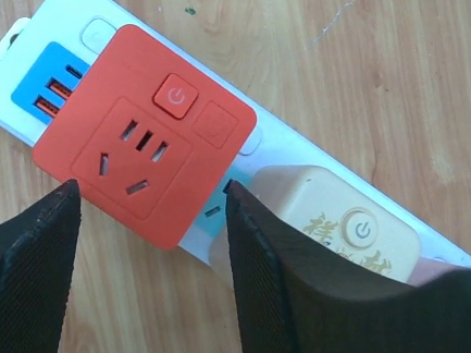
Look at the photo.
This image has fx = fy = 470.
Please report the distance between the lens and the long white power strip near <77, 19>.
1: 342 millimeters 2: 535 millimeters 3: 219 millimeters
3

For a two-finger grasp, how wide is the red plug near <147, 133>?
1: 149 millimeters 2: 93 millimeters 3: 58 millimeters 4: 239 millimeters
3

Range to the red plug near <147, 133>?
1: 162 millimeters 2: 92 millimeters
1

